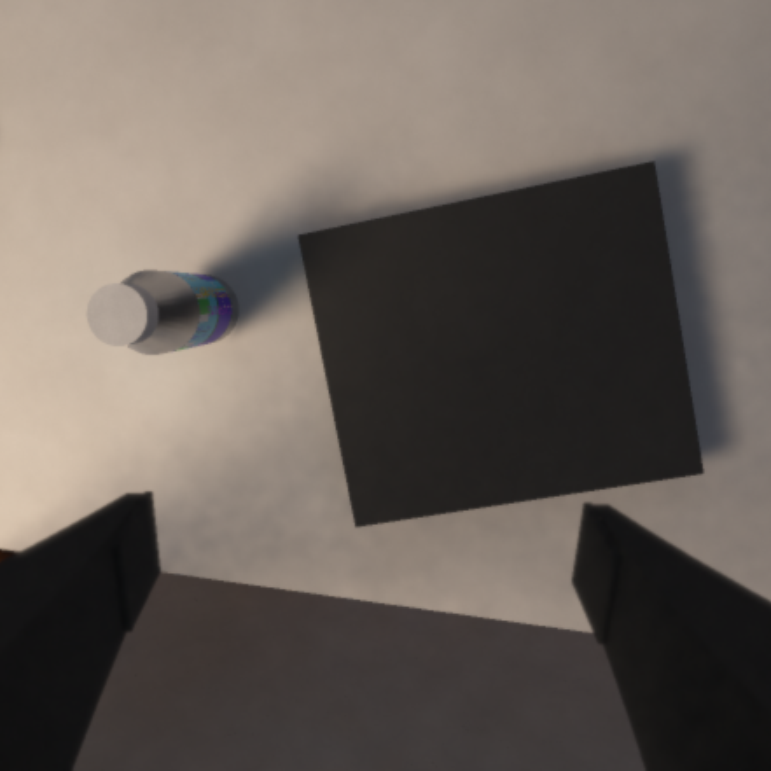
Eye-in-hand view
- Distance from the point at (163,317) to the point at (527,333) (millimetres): 205 millimeters
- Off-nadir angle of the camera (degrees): 9 deg
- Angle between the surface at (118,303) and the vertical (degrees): 90 deg
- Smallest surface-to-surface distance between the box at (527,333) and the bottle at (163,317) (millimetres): 53 millimeters
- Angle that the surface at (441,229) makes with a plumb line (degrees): 90 deg
